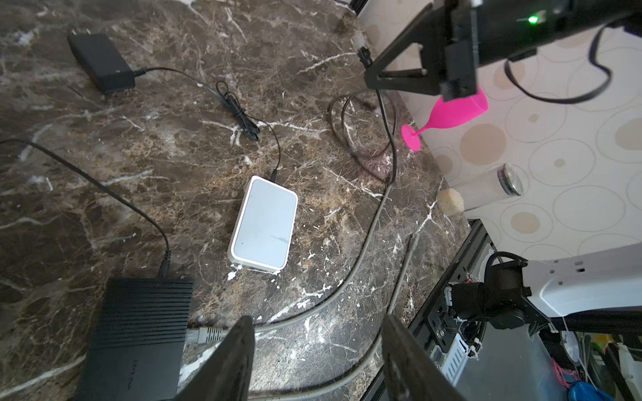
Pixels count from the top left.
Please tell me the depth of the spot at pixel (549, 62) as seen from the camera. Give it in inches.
around 18.9 in
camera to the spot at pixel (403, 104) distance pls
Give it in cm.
around 63.9 cm
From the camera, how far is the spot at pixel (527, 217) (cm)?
around 58.9 cm
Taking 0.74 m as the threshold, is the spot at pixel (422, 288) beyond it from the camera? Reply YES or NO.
NO
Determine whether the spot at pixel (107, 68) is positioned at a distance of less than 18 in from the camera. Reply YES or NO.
YES
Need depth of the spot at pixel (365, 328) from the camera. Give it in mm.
around 338 mm
